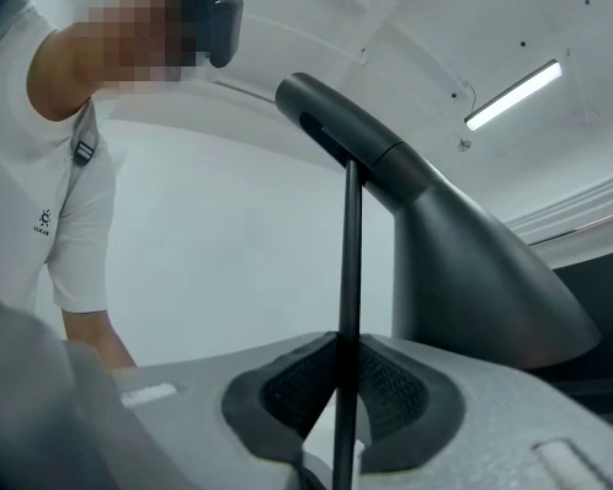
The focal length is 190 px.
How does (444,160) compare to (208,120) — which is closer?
(208,120)

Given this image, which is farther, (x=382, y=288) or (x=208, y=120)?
(x=208, y=120)

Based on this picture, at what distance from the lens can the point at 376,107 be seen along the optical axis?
6.494 feet

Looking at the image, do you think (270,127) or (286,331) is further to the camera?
(270,127)

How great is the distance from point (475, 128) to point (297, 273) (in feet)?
7.621

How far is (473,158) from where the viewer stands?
6.814ft

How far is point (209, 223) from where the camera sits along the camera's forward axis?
1310 millimetres

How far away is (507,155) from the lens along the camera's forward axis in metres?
1.674

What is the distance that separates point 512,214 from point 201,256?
11.936 feet

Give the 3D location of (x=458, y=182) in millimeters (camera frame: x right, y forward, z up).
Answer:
(2656, 2527, 1137)

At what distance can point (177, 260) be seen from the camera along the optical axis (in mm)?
1162

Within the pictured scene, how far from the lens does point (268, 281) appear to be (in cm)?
132.8

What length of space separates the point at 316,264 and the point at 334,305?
0.362 m

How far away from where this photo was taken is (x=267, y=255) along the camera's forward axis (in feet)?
4.549

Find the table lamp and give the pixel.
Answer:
(476, 253)

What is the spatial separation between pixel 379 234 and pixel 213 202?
1554 millimetres

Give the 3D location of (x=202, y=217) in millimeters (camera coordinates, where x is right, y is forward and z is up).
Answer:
(-756, 1302, 195)

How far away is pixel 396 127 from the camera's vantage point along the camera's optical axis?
215.0 centimetres
